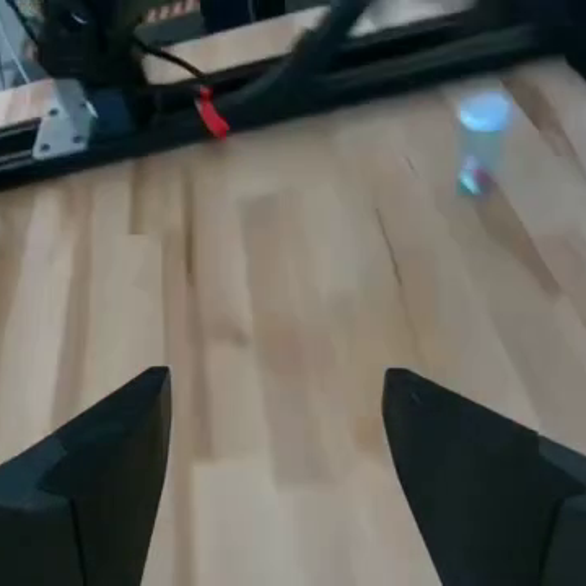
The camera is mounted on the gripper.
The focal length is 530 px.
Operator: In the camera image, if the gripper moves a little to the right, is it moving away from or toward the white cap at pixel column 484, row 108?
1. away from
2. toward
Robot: 2
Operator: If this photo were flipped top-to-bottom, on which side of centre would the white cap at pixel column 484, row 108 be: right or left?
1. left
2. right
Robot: 2
